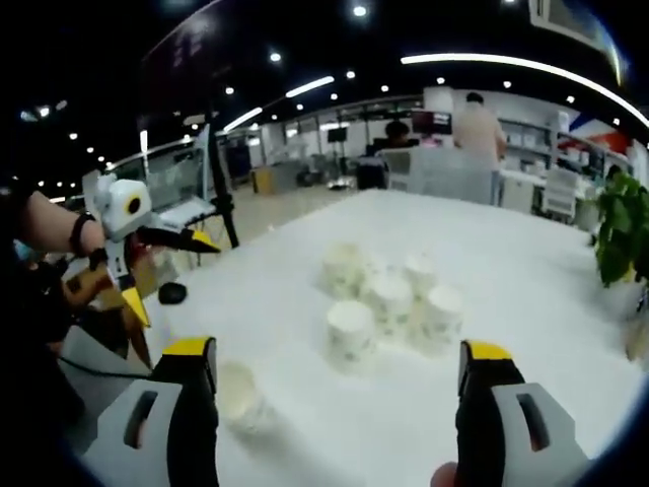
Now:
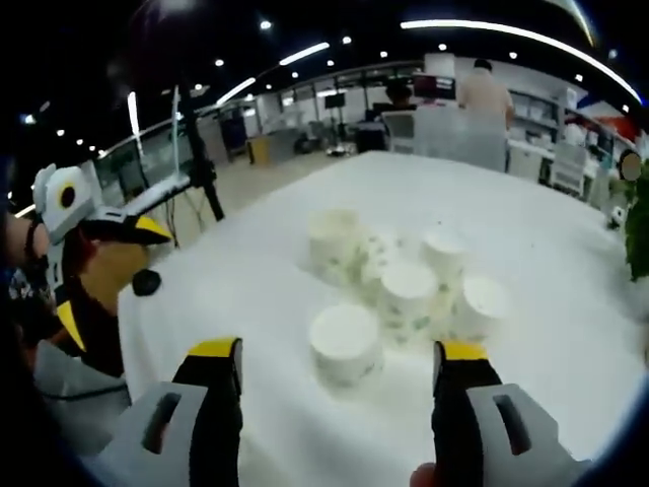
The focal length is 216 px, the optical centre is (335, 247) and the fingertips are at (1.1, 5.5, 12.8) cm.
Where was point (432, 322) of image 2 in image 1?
[411, 326]
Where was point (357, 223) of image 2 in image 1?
[359, 252]
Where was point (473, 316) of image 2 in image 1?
[439, 317]
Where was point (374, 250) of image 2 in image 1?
[370, 272]
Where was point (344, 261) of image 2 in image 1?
[348, 280]
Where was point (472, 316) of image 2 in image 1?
[439, 318]
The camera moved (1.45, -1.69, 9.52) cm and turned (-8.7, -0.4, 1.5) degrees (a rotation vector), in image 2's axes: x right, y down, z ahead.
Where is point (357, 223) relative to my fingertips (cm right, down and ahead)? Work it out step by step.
Match in image 1: (359, 252)
Lens distortion: small
Corrected for the turn = (359, 252) rotated by (8.7, 0.4, -1.5) degrees = (360, 218)
Shift in y = 218 − 223 = -5 px, too small to triangulate
Estimated depth ≈ 26.3 cm
Right of the camera = (x − centre x) × depth ÷ focal length = (357 − 335) × 26.3 ÷ 216 = 2.7 cm
Down from the camera = (y − centre y) × depth ÷ focal length = (223 − 247) × 26.3 ÷ 216 = -2.9 cm
From the fingertips = (right, down, depth) − fingertips = (2.7, -2.9, 26.3) − (1.1, 5.5, 12.8) = (1.6, -8.4, 13.5) cm
Between the fingers? no
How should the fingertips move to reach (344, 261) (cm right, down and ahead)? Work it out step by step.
Match in image 1: (348, 280)
Lens distortion: small
Corrected for the turn = (348, 280) rotated by (8.7, 0.4, -1.5) degrees = (350, 247)
Shift in y = 247 − 261 = -14 px
Pixels from centre = 247 − 247 = 0 px
Depth = (focal length × move down − pixels from centre × move ahead) ÷ shift = (216 × (-1.69) − 0 × 9.52) ÷ (-14) = (-365.04 − 0) ÷ (-14) = -365.04 ÷ (-14) = 26.1 cm
Right of the camera = (x − centre x) × depth ÷ focal length = (344 − 335) × 26.1 ÷ 216 = 1.1 cm
Down from the camera = (y − centre y) × depth ÷ focal length = (261 − 247) × 26.1 ÷ 216 = 1.7 cm
From the fingertips = (right, down, depth) − fingertips = (1.1, 1.7, 26.1) − (1.1, 5.5, 12.8) = (0.0, -3.8, 13.3) cm
Between the fingers? no
